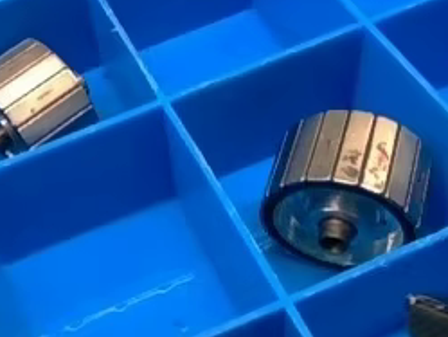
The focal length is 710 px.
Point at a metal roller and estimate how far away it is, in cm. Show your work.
Pixel: (346, 197)
Edges: (327, 264), (368, 114)
Size in pixels = √((368 - 327)² + (264 - 114)²) = 156 px
Real size ≈ 3.5 cm
Depth = focal length · real size / size in pixels = 710 · 3.5 / 156 = 15.9 cm
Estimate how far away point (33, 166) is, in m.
0.166
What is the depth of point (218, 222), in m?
0.162
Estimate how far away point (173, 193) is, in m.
0.188
